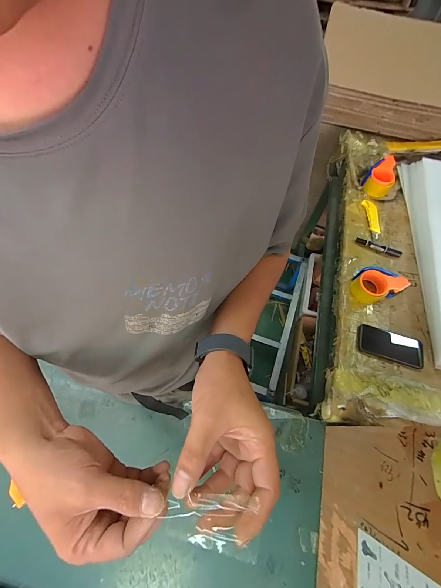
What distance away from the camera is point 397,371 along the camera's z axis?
662mm

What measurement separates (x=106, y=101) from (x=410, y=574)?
590 mm

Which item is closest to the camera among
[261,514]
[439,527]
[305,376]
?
[261,514]

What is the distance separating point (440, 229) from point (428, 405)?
0.643 meters

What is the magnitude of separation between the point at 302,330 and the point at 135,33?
1.347m

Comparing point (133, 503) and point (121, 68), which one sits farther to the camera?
point (133, 503)

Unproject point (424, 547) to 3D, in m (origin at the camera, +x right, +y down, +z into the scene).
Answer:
(0.255, 0.317, 0.329)

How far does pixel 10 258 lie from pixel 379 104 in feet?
4.270

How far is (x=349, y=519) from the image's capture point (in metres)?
0.493

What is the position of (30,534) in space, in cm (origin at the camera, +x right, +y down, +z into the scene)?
(-41.8, 53.0, 58.0)

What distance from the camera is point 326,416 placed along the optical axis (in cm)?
64.8

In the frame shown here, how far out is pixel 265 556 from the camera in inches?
22.84

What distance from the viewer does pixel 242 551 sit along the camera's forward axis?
0.210m

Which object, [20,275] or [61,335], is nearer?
[20,275]

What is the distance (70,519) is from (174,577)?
52.7cm

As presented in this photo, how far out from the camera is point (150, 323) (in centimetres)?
27.2

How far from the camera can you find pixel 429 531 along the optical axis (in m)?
0.328

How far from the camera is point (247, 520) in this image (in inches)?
8.60

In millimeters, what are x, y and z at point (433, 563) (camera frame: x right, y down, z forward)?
(253, 321, 314)

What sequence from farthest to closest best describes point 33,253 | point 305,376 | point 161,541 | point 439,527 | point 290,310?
1. point 305,376
2. point 290,310
3. point 161,541
4. point 439,527
5. point 33,253

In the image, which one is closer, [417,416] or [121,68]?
[121,68]

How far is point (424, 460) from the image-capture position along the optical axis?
1.186ft

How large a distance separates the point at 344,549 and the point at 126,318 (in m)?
0.597
